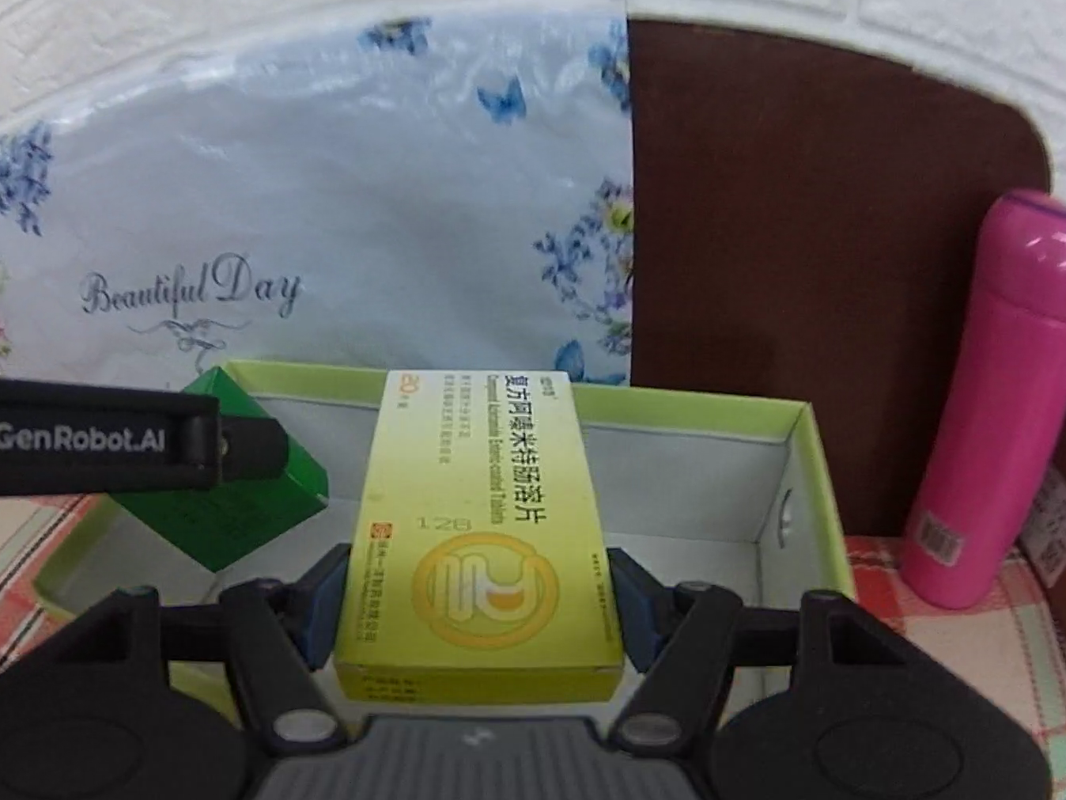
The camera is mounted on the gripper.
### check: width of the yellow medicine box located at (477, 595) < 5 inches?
Yes.

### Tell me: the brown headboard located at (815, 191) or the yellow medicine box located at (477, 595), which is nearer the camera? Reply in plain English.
It's the yellow medicine box.

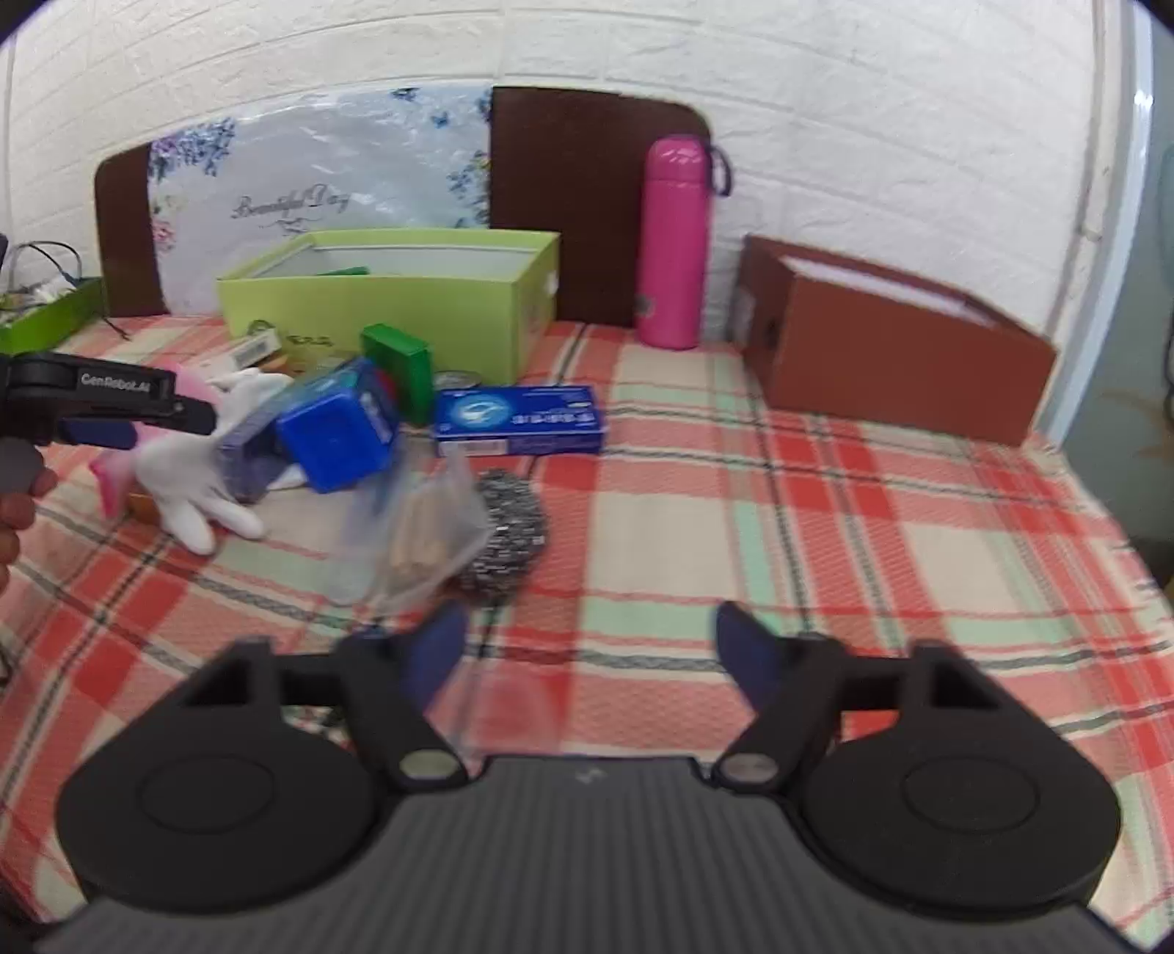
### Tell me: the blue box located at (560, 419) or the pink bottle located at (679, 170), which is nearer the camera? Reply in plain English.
It's the blue box.

